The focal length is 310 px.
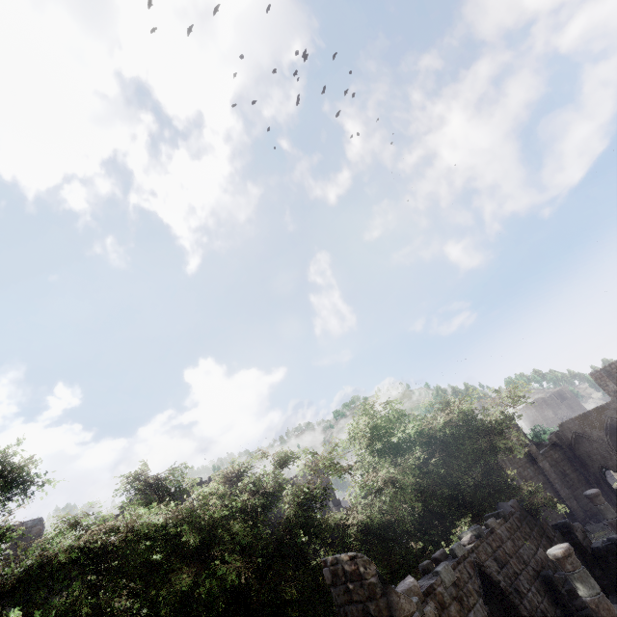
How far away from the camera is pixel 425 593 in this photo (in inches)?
298

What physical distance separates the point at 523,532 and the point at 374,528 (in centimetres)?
602

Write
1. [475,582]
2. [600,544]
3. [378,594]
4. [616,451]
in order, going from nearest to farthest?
[378,594] < [475,582] < [600,544] < [616,451]

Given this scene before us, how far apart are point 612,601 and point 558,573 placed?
4.40 m

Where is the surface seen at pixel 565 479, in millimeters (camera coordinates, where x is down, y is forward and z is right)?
(19726, 35562, 29617)

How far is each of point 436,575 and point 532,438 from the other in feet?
167

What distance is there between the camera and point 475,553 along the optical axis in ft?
31.9

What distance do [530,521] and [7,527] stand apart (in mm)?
18675

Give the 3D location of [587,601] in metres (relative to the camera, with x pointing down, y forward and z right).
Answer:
(7.15, 7.54, 6.82)

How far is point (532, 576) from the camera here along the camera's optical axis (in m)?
10.7

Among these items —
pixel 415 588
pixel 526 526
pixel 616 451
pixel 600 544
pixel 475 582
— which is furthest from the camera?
pixel 616 451

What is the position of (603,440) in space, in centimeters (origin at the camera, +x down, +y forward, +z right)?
(1542, 3616, 3452)

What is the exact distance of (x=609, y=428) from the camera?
36.2m

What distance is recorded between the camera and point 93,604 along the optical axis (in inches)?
273

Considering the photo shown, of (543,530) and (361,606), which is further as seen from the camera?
(543,530)

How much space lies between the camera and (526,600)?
970cm

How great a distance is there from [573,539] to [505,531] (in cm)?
625

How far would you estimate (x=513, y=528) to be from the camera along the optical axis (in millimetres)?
11992

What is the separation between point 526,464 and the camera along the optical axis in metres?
35.9

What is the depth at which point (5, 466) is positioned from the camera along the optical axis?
7254mm

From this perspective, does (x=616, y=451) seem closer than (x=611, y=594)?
No

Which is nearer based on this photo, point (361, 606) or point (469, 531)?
point (361, 606)

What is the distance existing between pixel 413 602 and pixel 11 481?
9.29 m
